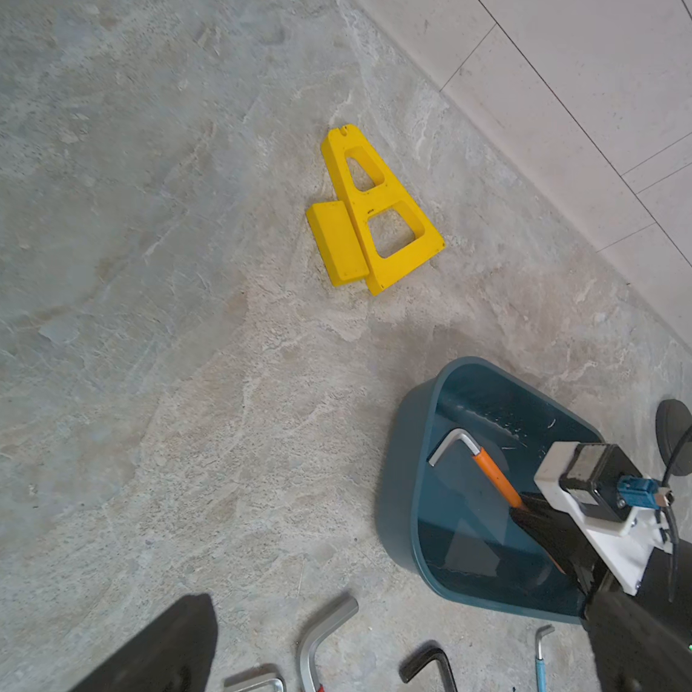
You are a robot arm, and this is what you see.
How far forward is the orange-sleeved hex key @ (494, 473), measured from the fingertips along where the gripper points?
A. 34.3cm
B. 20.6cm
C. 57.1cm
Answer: B. 20.6cm
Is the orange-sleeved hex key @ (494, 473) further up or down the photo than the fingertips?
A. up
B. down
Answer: A. up
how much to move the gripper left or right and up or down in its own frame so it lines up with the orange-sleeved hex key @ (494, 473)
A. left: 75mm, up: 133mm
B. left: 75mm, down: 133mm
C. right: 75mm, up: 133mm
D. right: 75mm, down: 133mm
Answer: D. right: 75mm, down: 133mm
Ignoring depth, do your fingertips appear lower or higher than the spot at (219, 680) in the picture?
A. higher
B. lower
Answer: A. higher
